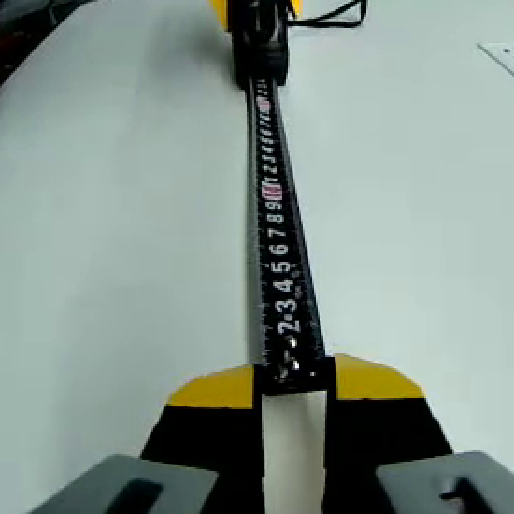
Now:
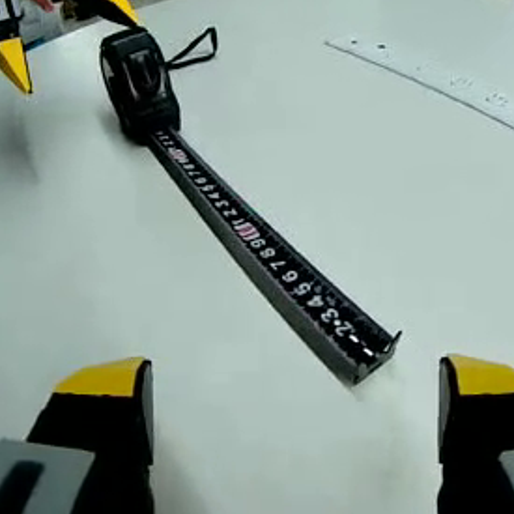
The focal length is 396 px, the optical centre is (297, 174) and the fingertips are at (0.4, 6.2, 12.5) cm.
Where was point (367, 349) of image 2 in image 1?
[296, 361]
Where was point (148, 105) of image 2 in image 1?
[258, 51]
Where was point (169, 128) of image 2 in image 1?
[272, 78]
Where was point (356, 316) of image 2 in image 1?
[309, 320]
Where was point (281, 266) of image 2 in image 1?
[278, 236]
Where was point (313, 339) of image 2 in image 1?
[252, 321]
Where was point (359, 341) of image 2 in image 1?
[295, 348]
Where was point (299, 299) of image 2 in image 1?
[268, 276]
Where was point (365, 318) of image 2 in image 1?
[316, 327]
